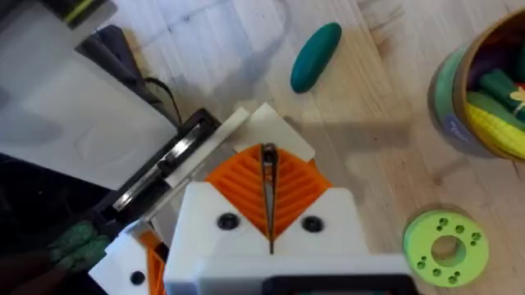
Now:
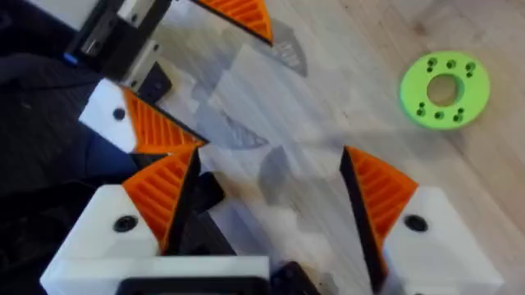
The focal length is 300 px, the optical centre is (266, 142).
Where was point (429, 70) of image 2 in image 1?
[438, 228]
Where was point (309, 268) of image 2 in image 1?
out of view
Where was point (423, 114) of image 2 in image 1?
[423, 267]
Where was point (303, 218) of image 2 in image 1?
out of view
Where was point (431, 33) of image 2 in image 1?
[446, 185]
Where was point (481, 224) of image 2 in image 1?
out of view
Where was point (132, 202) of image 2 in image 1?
on the gripper
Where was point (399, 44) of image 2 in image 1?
[416, 190]
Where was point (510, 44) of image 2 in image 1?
[513, 220]
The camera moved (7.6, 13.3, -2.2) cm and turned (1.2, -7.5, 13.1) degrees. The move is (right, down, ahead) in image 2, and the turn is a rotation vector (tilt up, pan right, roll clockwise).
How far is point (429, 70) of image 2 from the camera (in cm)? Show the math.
In image 1: (438, 228)
Lens distortion: small
Without the rotation = (438, 228) rotated by (-1.2, 7.5, -13.1) degrees = (514, 193)
Disparity in y = 193 - 70 = 123 px
Pixels from centre = 193 - 142 = 51 px
Depth = (focal length * move down - pixels from centre * move ahead) / disparity = (300 * 13.3 - 51 * (-2.2)) / 123 = (3990 - (-112.2)) / 123 = 4102.2 / 123 = 33.4 cm
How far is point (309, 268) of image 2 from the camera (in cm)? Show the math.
In image 1: out of view, so can't triangulate
Depth ≈ 40.6 cm
